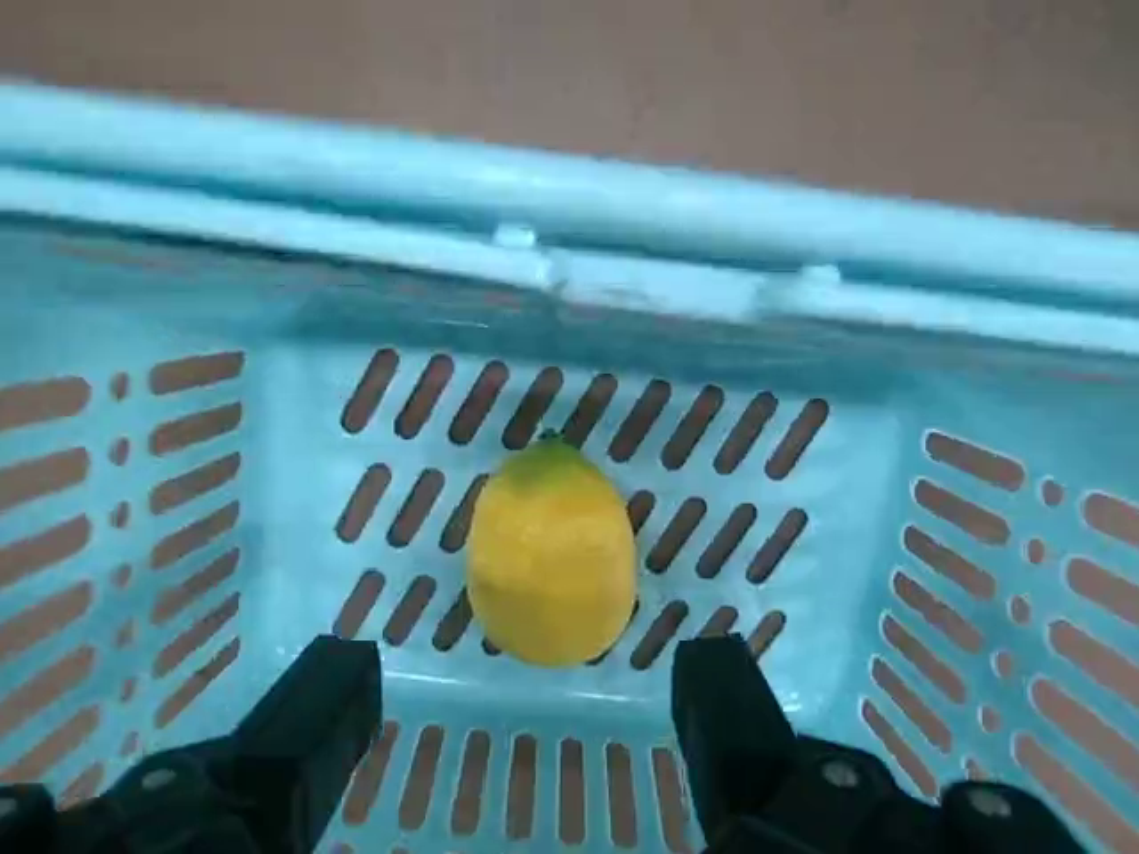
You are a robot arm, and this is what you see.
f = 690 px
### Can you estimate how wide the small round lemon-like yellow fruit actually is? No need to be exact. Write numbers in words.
six centimetres

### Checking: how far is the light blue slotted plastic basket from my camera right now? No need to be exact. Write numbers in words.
nine centimetres

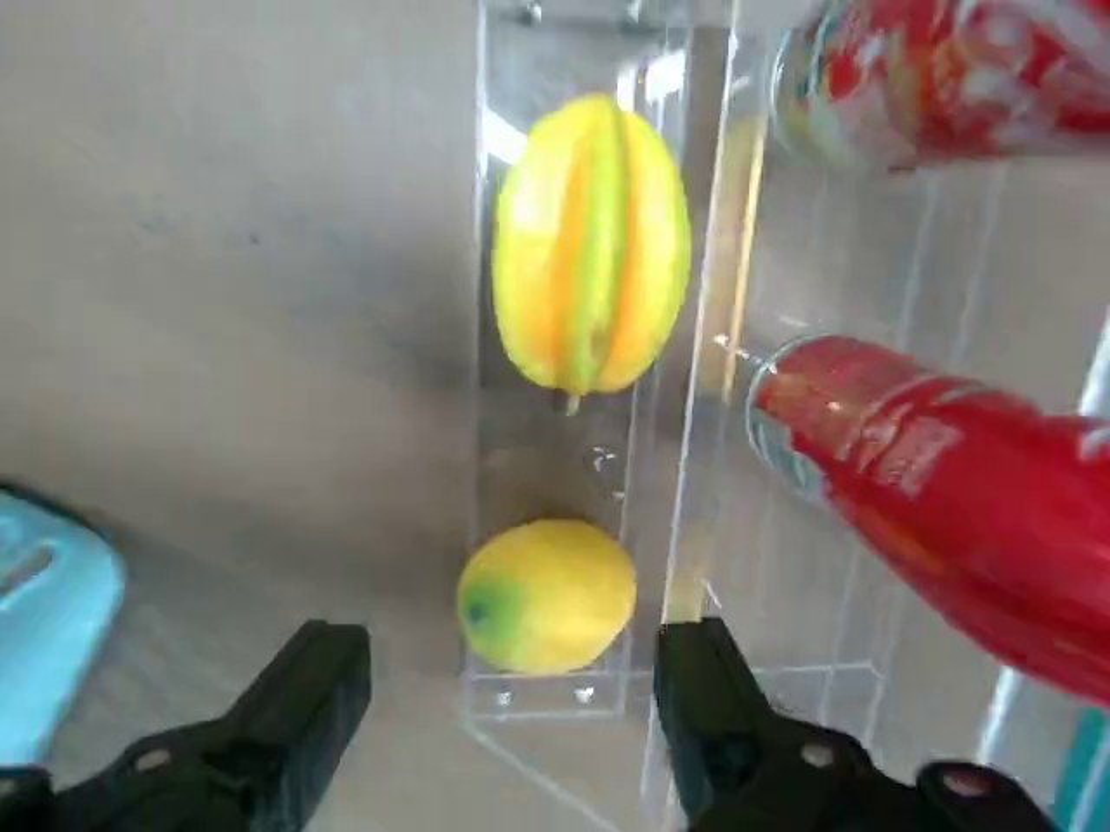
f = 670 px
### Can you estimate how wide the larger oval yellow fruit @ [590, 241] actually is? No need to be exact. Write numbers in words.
seven centimetres

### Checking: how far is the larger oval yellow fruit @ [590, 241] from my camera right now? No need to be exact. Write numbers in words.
twenty-two centimetres

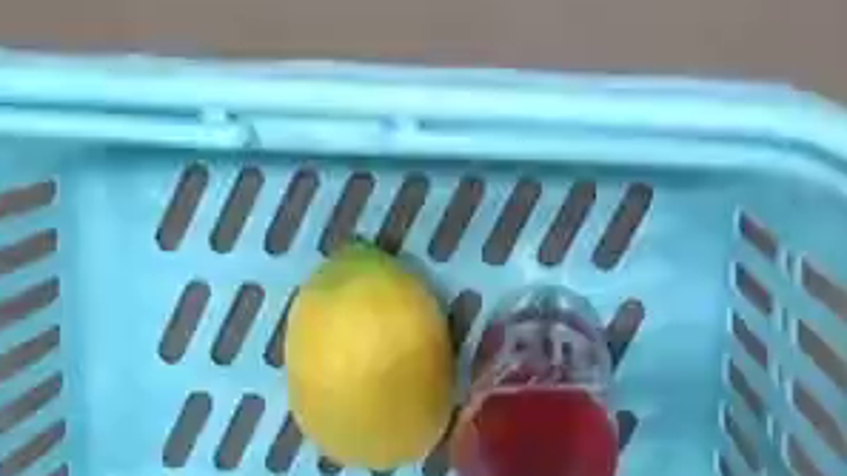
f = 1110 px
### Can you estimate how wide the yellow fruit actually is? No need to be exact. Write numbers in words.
six centimetres

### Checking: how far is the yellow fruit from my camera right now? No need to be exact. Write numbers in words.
thirty-nine centimetres

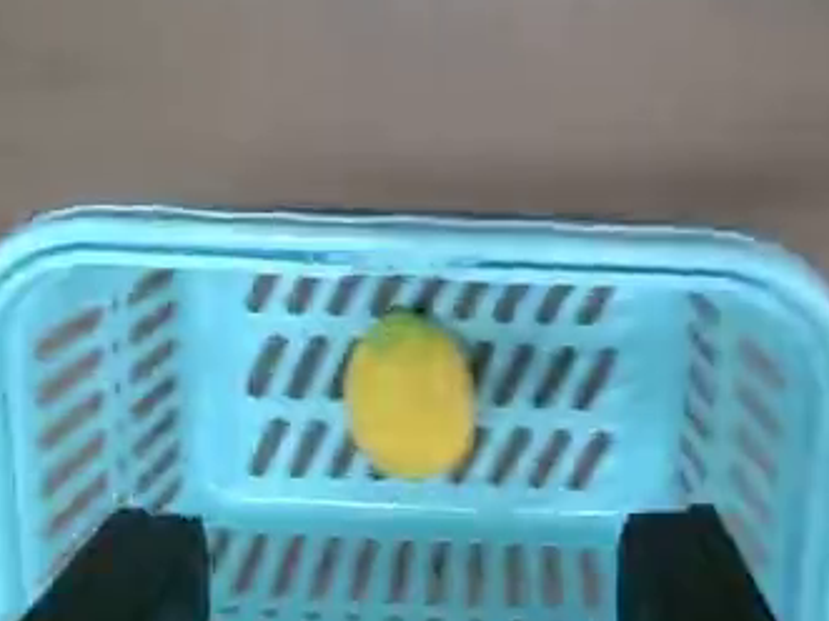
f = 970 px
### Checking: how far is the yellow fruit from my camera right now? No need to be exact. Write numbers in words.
forty-six centimetres

